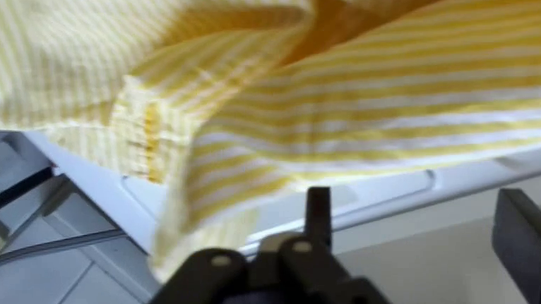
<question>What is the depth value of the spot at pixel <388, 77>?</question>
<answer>About 7.6 inches</answer>
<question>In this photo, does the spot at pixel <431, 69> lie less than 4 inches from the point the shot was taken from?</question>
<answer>No</answer>
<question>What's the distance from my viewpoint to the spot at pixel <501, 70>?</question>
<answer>About 7.0 inches</answer>
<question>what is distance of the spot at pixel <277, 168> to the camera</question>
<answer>About 8.0 inches</answer>
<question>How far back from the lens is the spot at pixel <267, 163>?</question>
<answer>About 8.0 inches</answer>
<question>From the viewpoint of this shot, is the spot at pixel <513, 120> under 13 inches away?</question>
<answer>Yes</answer>
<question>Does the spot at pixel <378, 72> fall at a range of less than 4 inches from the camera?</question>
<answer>No</answer>
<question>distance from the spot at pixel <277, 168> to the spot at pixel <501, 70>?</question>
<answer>About 3.5 inches</answer>
